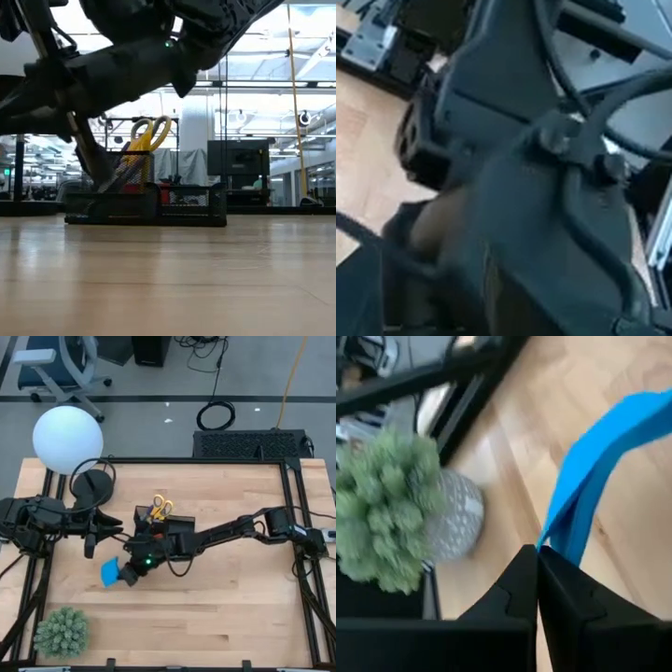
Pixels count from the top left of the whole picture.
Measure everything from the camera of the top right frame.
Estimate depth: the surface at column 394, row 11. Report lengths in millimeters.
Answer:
779 millimeters.
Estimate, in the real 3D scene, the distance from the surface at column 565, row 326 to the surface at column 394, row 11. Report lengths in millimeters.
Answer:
765 millimeters.
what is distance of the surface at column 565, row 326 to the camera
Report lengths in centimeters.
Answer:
7.4 centimeters.
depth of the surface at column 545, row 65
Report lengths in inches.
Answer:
11.6 inches.
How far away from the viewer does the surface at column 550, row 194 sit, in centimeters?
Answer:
19.2 centimeters.
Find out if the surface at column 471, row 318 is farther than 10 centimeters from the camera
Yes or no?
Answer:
Yes.
